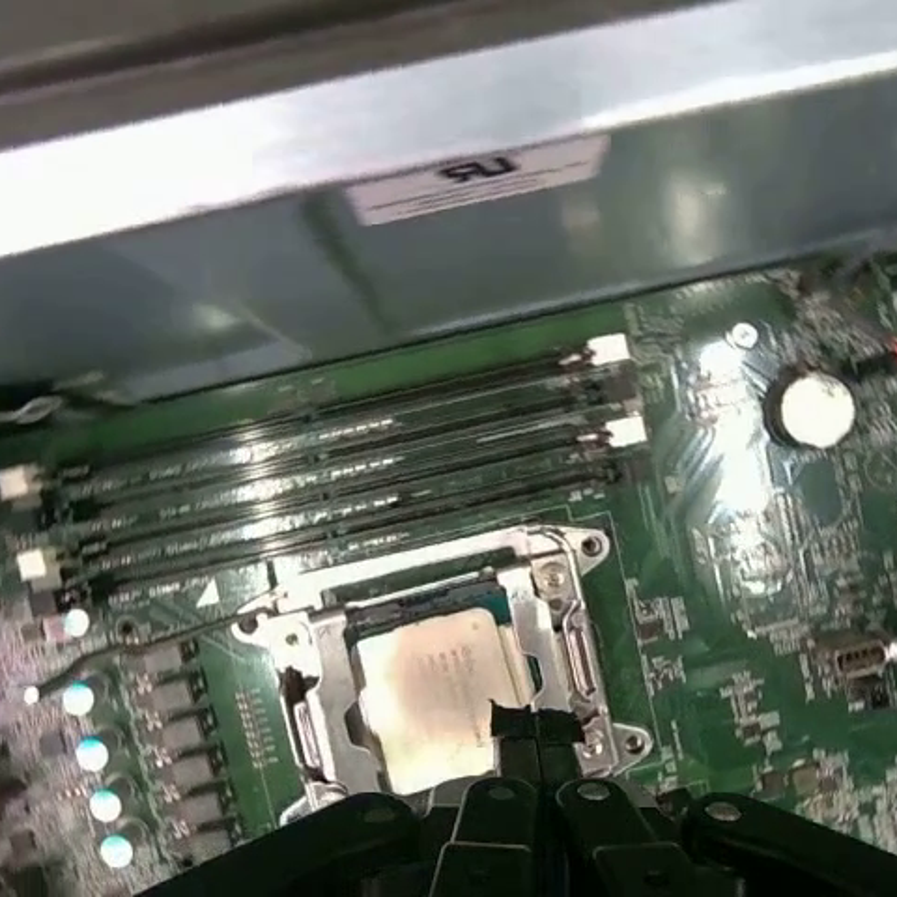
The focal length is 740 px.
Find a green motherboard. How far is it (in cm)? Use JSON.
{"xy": [772, 597], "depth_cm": 20.5}
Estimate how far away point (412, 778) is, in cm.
19.5
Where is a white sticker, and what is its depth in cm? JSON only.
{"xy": [481, 178], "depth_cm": 8.8}
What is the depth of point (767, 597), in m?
0.205
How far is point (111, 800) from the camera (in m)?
0.192
